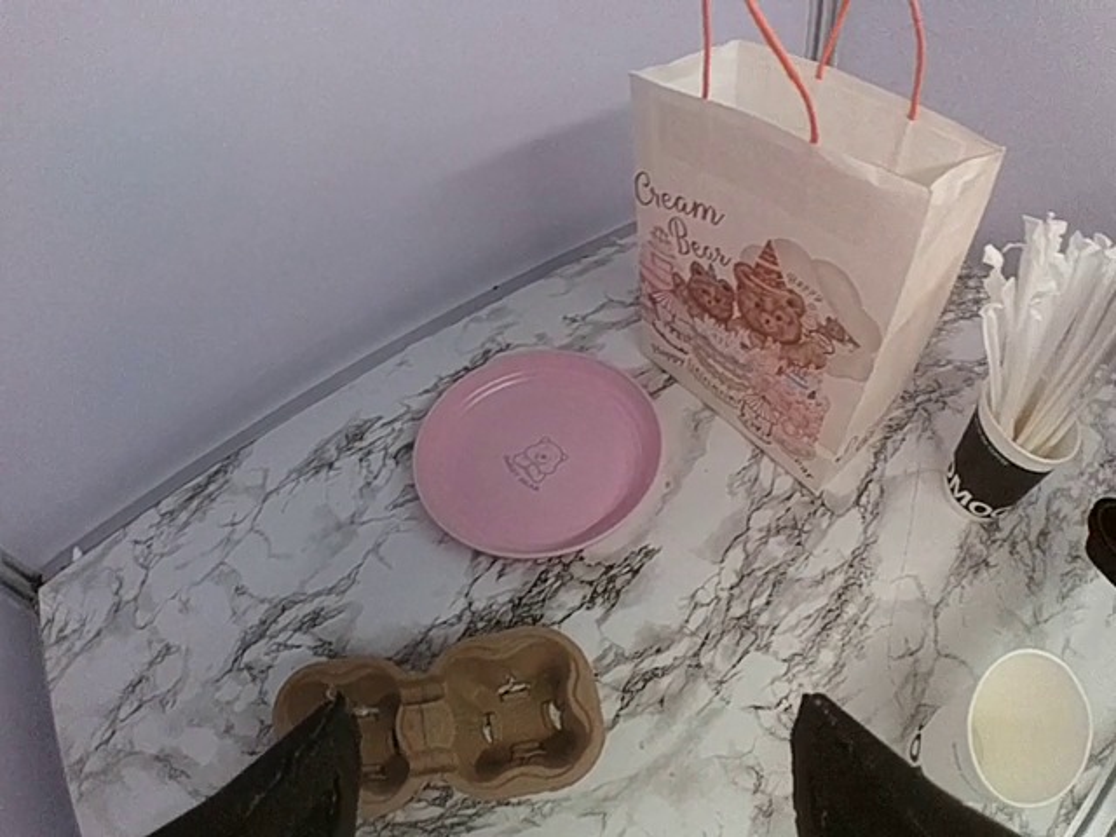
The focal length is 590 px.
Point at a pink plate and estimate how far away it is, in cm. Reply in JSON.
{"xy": [536, 449], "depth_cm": 48.2}
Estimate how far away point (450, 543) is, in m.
0.441
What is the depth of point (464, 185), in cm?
53.9
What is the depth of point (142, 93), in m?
0.310
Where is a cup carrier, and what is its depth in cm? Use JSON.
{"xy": [445, 705], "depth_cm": 32.6}
